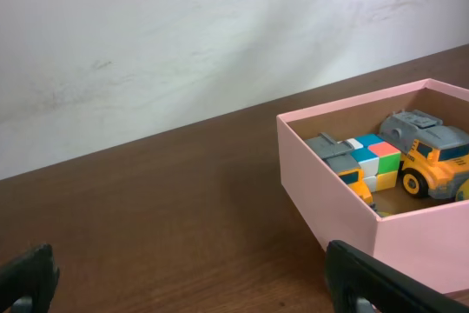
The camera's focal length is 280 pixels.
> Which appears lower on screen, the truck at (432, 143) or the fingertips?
the fingertips
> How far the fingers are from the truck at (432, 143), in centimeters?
31.3 cm
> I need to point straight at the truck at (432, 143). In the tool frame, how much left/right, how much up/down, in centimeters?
right 24.4 cm, down 4.1 cm
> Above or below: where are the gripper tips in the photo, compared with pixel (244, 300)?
above
